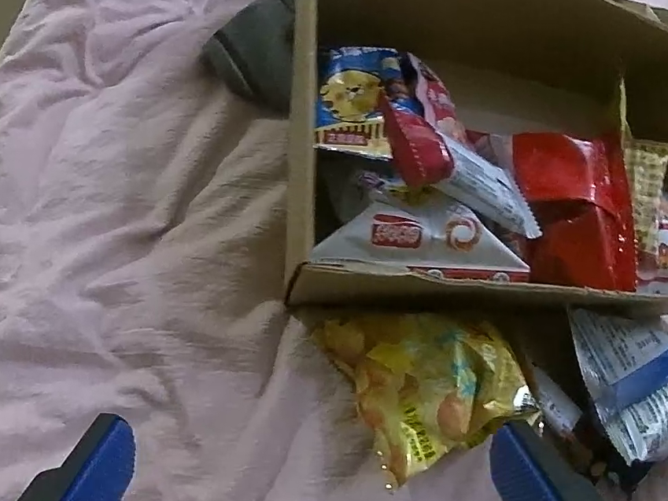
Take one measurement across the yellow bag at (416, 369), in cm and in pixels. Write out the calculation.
True span ≈ 7.0 cm
Endpoints: (355, 402), (496, 328)
Span in the image = √((496 − 355)² + (402 − 328)²) = 159 px
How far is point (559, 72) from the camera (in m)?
0.294
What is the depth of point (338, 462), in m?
0.207
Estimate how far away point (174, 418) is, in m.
0.208
